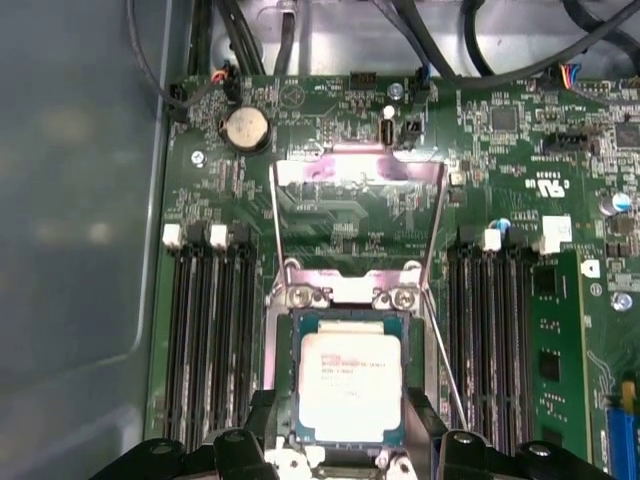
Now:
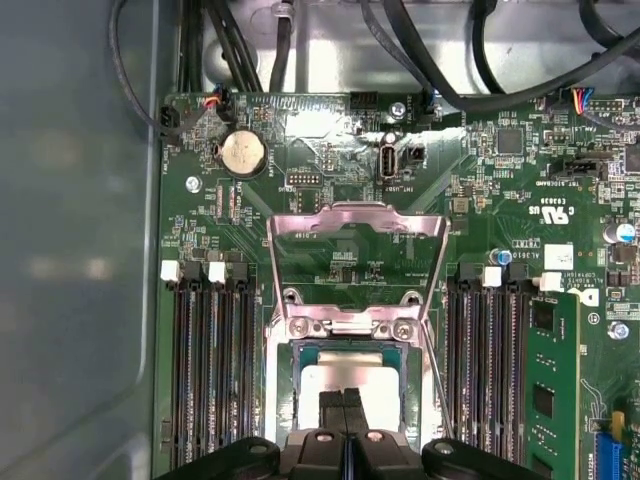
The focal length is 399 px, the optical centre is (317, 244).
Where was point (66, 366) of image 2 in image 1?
[63, 305]
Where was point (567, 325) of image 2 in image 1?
[569, 283]
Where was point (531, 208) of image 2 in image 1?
[527, 181]
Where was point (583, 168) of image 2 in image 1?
[575, 140]
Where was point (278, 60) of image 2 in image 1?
[282, 50]
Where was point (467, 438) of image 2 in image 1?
[473, 414]
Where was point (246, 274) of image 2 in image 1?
[247, 240]
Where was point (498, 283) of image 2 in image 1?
[498, 247]
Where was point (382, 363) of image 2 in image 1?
[384, 332]
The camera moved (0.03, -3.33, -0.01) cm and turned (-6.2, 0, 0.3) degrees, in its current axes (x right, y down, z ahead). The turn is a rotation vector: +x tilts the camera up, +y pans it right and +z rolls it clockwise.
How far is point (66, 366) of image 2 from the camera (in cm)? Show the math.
Match in image 1: (63, 305)
Lens distortion: small
Corrected for the turn = (63, 305) rotated by (6.2, 0, -0.3) degrees = (66, 263)
Parallax in y = 263 − 366 = -103 px
Pixels from centre = 263 − 244 = 19 px
Depth = (focal length × move down − pixels from centre × move ahead) / parallax = (399 × (-3.33) − 19 × (-0.01)) / (-103) = (-1328.67 − (-0.19)) / (-103) = -1328.48 / (-103) = 12.9 cm
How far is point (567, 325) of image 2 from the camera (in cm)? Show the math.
Match in image 1: (569, 283)
Lens distortion: small
Corrected for the turn = (569, 283) rotated by (6.2, 0, -0.3) degrees = (568, 238)
Parallax in y = 238 − 325 = -87 px
Pixels from centre = 238 − 244 = -6 px
Depth = (focal length × move down − pixels from centre × move ahead) / parallax = (399 × (-3.33) − (-6) × (-0.01)) / (-87) = (-1328.67 − 0.06) / (-87) = -1328.73 / (-87) = 15.3 cm
